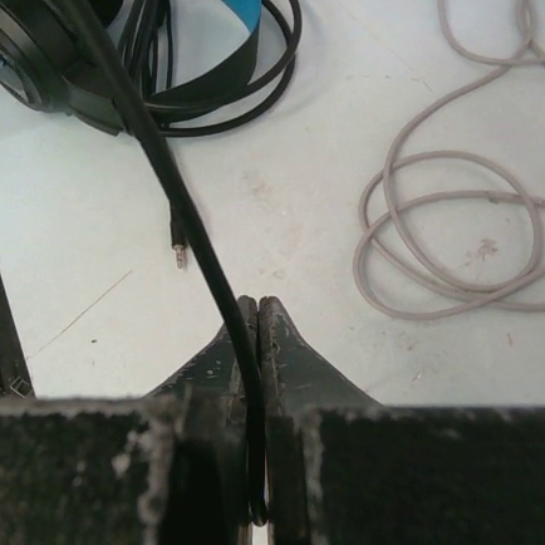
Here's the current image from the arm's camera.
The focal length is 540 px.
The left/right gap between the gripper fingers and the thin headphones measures 138 mm left.
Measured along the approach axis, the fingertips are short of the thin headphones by 211 mm.
